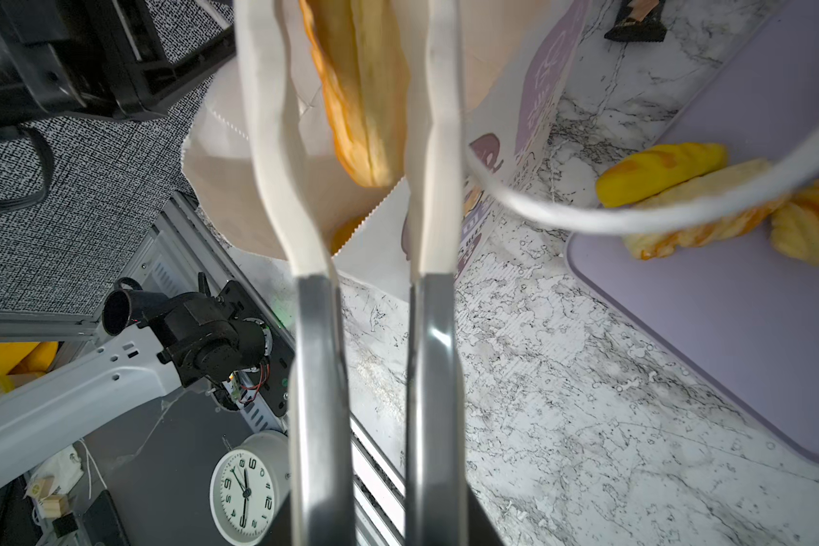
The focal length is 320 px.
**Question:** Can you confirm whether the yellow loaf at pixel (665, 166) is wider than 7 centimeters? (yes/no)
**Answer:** No.

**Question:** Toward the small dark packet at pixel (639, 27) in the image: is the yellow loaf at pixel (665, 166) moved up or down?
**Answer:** Up.

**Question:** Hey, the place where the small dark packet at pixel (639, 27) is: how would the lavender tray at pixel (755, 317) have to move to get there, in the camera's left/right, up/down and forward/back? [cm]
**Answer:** 6.4 centimeters left, then 27.8 centimeters up, then 4.9 centimeters forward.

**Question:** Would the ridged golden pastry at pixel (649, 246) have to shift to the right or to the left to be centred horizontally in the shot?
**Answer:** Left.

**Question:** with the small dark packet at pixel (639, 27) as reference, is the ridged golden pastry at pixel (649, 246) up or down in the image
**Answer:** Down.

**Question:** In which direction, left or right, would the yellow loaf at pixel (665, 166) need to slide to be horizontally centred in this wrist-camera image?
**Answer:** Left.

